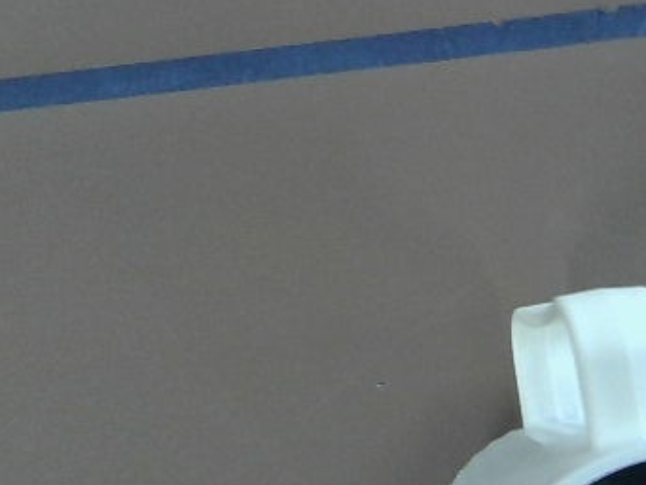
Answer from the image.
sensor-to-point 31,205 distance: 26.7 cm
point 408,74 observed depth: 25.6 cm
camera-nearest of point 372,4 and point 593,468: point 593,468
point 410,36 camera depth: 25.6 cm
